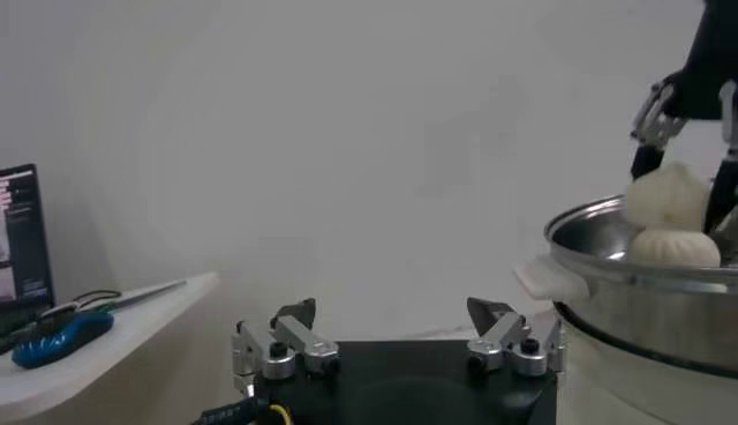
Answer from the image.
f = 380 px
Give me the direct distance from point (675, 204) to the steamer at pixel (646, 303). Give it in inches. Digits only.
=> 4.6
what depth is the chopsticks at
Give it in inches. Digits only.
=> not in the image
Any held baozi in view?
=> yep
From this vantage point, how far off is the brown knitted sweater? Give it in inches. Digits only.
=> not in view
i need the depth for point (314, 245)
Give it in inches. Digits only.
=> 27.7
